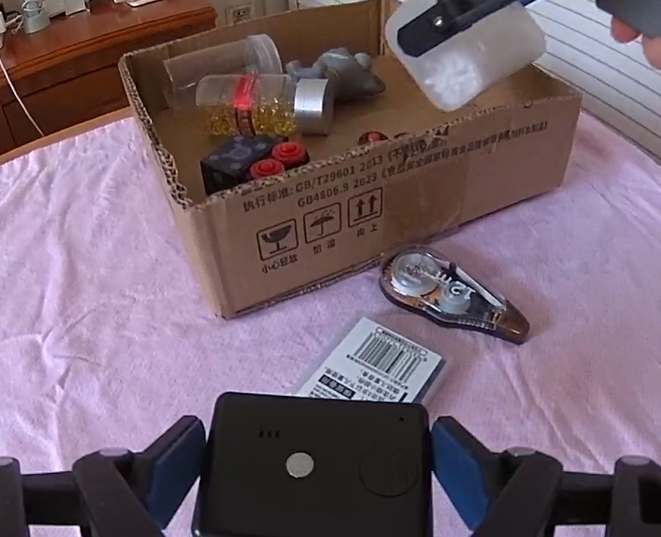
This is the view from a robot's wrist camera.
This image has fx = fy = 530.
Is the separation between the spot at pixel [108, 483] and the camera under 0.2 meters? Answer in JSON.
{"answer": true}

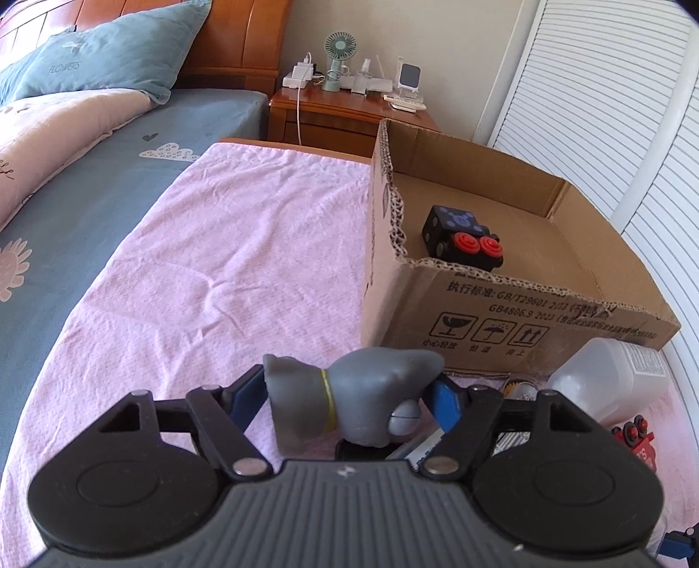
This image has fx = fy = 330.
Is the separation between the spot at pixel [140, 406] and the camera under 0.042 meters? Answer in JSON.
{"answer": false}

